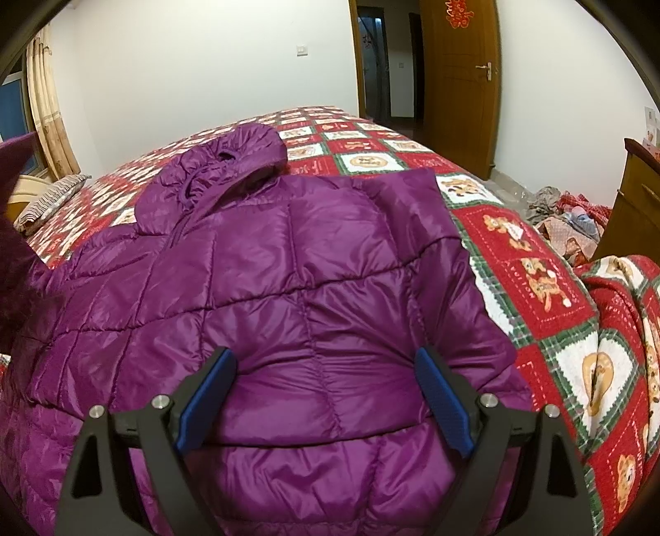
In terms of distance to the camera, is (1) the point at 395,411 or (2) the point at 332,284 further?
(2) the point at 332,284

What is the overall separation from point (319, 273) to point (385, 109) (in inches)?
119.60

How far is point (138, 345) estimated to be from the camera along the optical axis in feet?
0.40

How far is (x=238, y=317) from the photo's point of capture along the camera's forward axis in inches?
5.16

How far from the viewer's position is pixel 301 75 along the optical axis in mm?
1334

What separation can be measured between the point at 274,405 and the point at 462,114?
2223mm

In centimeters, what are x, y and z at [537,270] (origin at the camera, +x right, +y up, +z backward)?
(17.7, 1.3, -15.5)

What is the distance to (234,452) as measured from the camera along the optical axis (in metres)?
0.09

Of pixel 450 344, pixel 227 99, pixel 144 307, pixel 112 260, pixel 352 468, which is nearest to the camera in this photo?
pixel 352 468

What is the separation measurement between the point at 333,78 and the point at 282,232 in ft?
6.29

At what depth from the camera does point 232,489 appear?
0.240ft

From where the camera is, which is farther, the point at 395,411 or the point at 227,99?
the point at 227,99

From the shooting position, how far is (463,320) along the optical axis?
0.347ft

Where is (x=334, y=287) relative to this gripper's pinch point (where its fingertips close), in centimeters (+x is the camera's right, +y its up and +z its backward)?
(0.5, 3.6, -0.5)

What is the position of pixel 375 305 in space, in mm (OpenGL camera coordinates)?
(26, -9, -126)

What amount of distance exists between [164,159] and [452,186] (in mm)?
734

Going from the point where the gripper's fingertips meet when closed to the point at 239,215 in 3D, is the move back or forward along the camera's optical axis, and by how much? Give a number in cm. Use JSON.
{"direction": "forward", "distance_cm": 7.9}

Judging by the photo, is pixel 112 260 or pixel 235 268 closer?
pixel 235 268

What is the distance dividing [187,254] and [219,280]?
0.180 ft

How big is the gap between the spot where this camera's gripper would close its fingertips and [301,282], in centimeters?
4.2

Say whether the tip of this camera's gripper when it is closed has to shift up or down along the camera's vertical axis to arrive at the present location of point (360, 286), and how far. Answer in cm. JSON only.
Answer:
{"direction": "up", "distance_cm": 3.7}

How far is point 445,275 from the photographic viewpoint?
116 mm

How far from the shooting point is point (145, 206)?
0.25m

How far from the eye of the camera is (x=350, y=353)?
0.11 m

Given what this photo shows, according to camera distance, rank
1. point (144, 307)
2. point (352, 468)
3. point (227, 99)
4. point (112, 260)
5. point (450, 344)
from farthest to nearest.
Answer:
point (227, 99)
point (112, 260)
point (144, 307)
point (450, 344)
point (352, 468)

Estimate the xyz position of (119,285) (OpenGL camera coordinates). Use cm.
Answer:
(-17.5, 0.1, -16.9)

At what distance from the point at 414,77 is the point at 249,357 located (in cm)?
345.8
